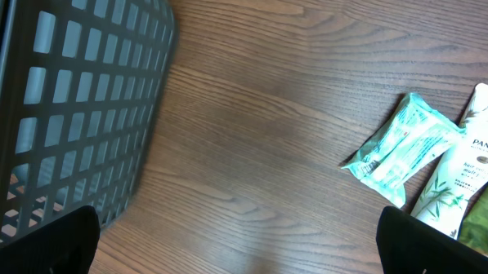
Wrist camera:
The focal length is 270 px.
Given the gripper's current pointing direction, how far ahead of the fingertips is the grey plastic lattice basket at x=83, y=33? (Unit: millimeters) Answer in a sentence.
In the gripper's forward direction, the gap from the tips to the grey plastic lattice basket measures 140 mm.
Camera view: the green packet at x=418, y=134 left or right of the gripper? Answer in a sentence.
In this image, the green packet at x=418, y=134 sits on the gripper's right.
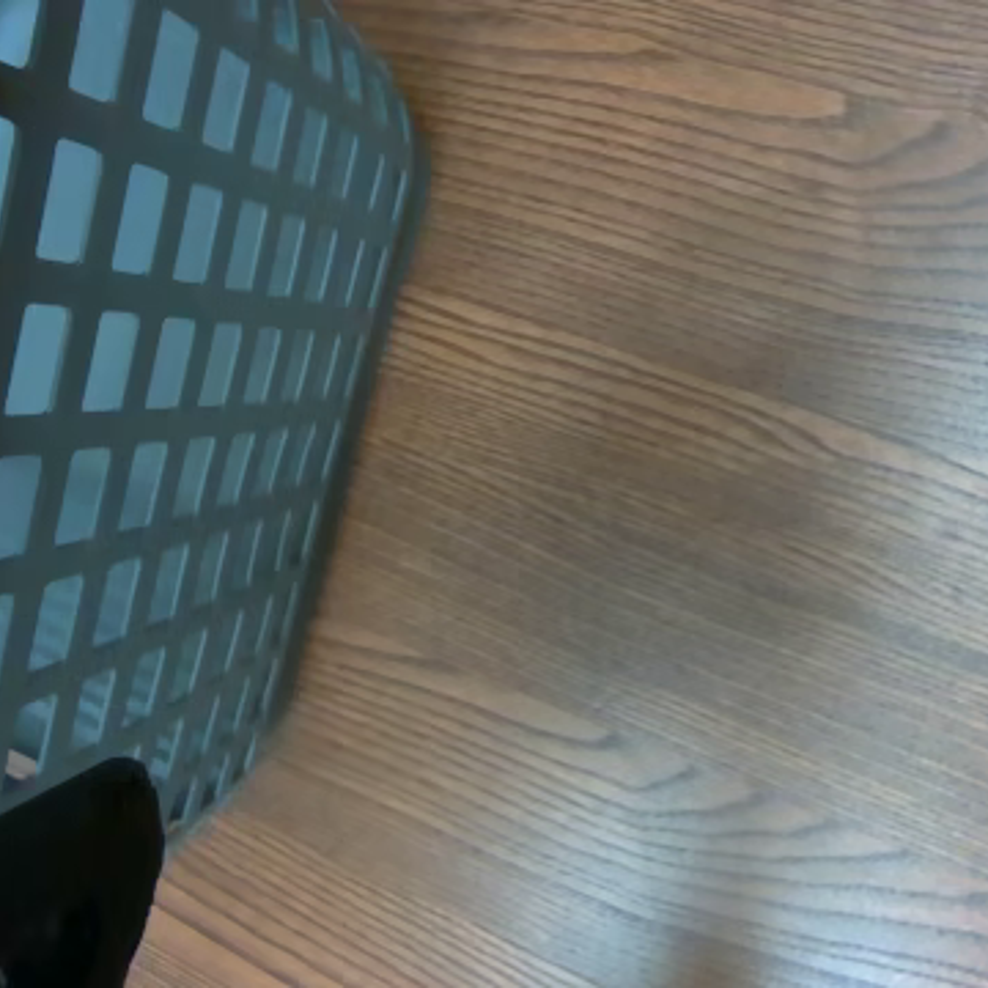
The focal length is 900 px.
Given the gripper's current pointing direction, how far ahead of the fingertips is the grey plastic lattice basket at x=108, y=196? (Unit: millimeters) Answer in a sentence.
In the gripper's forward direction, the gap from the tips to the grey plastic lattice basket measures 141 mm.
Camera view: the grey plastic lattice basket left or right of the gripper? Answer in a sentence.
In this image, the grey plastic lattice basket sits on the gripper's left.
